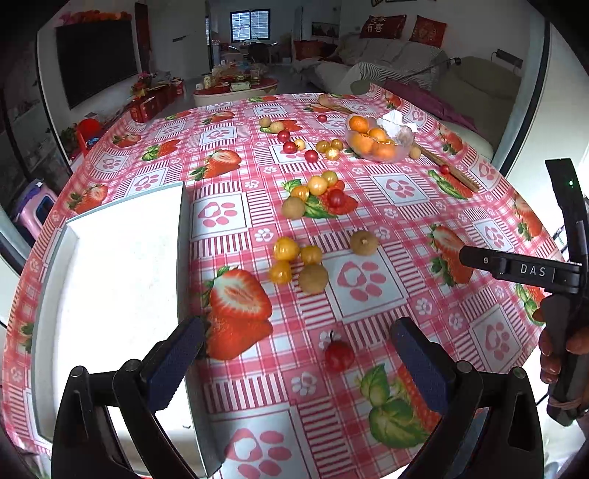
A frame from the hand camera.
What's the z-distance of the red cherry tomato near (339, 355) from the camera? Use centimeters.
about 15 cm
Compute the depth of pixel (111, 191) in camera coordinates. Use centimeters.
about 29 cm
Please tell me the depth of the white rectangular tray near (122, 280) as seen from the camera. Use centimeters.
about 19 cm
